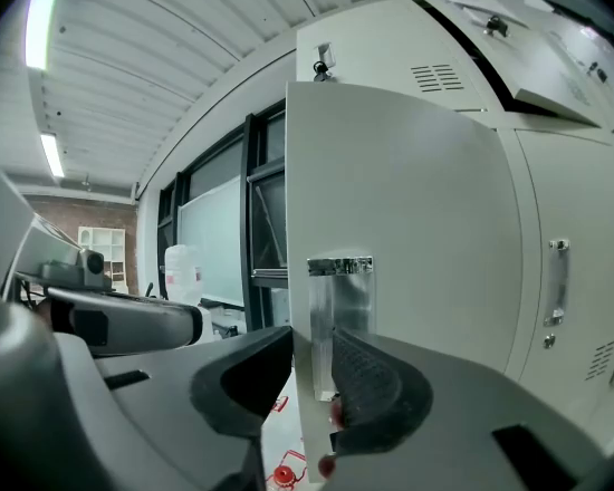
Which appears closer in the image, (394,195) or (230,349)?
(230,349)

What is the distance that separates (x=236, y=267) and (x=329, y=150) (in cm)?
156.9

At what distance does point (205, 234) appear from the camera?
1812 mm

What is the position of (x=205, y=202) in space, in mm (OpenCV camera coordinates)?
(-1220, -518, 1843)

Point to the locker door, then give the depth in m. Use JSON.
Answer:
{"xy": [430, 234], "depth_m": 0.108}

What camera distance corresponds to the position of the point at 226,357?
63 mm

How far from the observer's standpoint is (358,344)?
0.086 meters

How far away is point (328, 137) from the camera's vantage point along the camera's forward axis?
0.117 m

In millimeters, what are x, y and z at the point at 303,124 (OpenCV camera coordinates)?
(-4, -98, 119)

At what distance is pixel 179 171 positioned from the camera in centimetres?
218.6

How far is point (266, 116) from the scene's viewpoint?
55.08 inches

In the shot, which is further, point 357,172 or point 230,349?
point 357,172

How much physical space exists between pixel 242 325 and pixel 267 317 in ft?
1.487

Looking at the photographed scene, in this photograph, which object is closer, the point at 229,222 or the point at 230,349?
the point at 230,349

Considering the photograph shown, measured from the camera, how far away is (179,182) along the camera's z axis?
7.276ft

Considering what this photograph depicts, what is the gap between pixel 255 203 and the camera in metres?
1.355

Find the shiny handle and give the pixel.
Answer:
(338,302)

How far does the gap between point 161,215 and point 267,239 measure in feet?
9.065

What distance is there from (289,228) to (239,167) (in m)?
1.813
